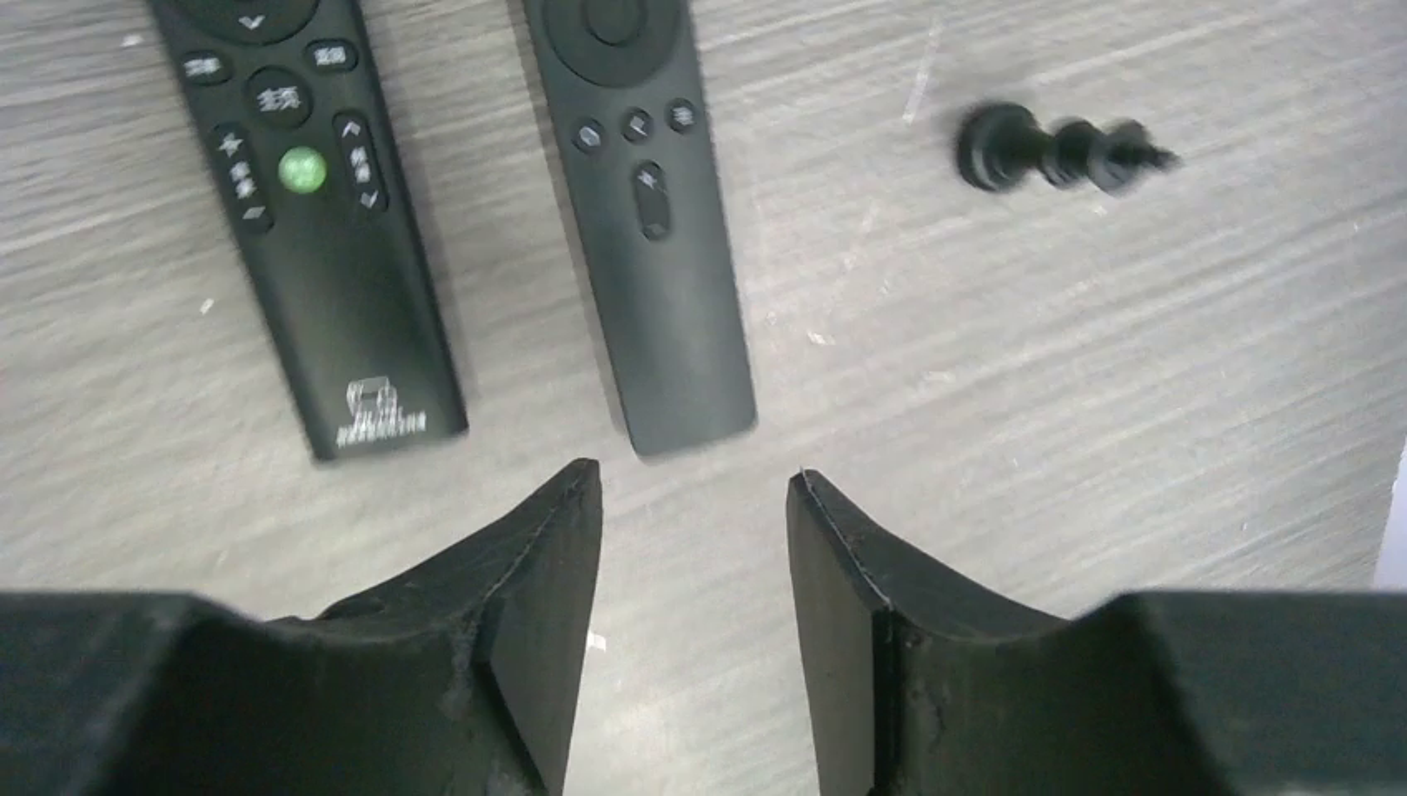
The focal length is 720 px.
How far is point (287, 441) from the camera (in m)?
0.192
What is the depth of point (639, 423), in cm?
20.5
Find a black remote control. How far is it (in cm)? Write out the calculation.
Location: (271, 57)
Endpoints: (238, 240), (403, 181)
Size in the image = √((403 − 238)² + (240 − 181)²) = 175 px
True size ≈ 3.9 cm
Depth = focal length × true size / size in the image = 720 × 3.9 / 175 = 16.0 cm
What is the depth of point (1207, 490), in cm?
30.6
